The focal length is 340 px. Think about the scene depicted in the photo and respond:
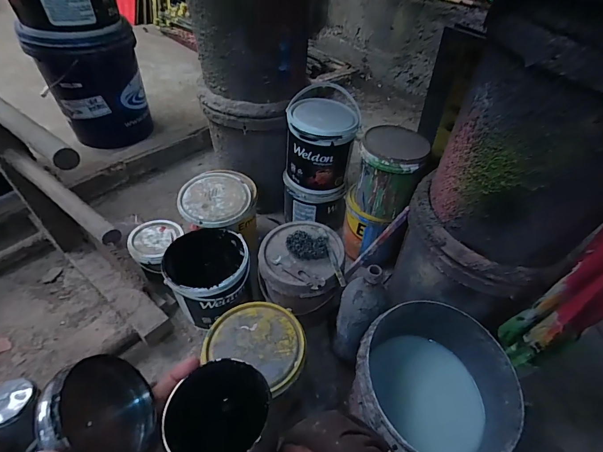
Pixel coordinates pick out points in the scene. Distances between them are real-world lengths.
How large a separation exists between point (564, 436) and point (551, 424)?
30mm

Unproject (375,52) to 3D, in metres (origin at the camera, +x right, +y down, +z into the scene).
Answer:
(0.415, -0.959, 1.849)

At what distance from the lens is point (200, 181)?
915 mm

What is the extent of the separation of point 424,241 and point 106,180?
1.06 meters

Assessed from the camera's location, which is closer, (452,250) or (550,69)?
(550,69)

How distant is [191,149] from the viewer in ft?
4.41

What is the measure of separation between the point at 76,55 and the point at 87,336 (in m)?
0.83

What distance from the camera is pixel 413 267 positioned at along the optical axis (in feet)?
2.30

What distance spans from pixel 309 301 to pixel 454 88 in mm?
555

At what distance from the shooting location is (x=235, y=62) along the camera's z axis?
31.92 inches

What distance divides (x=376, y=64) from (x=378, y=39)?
119 millimetres

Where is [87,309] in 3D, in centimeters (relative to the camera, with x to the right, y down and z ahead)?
(-52.0, 20.7, 89.3)

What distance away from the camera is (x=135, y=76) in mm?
1251

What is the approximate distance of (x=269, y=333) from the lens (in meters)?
0.63

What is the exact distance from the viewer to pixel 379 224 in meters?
0.86

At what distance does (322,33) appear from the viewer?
2.01 meters

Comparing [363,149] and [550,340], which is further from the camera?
[363,149]

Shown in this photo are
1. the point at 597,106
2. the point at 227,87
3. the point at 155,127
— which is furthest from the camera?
the point at 155,127

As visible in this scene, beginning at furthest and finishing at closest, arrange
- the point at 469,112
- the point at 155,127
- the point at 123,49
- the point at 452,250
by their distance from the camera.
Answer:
the point at 155,127 → the point at 123,49 → the point at 452,250 → the point at 469,112

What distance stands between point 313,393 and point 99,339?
0.49 m

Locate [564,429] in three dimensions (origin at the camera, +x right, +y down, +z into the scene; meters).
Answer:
(0.583, 0.452, 0.701)

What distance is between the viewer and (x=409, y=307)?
2.076ft
